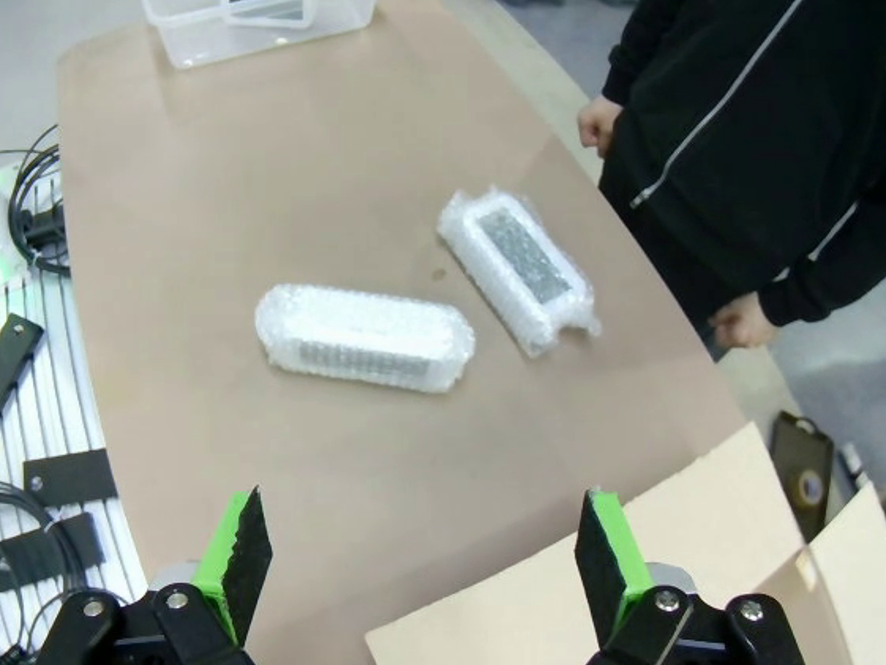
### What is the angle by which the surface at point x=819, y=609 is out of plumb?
7°

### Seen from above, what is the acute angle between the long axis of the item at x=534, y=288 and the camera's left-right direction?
56°

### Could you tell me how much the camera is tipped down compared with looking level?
62°

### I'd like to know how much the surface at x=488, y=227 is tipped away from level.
3°

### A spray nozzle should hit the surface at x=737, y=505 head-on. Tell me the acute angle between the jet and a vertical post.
7°

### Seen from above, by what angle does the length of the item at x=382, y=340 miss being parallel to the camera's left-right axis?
5°

